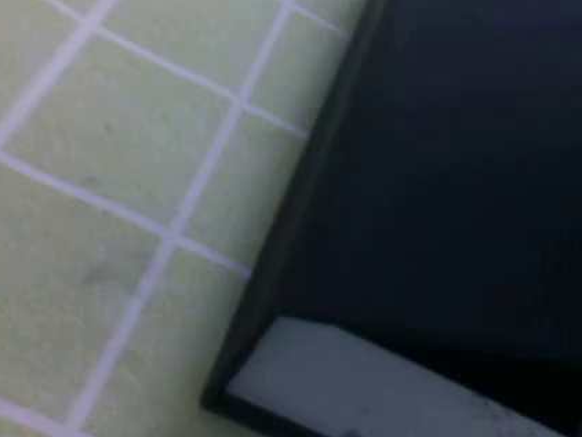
| farther one between the spot at pixel 531,232 and the spot at pixel 415,112 | the spot at pixel 415,112 |
| the spot at pixel 120,308/the spot at pixel 499,128 farther from lens | the spot at pixel 120,308 |
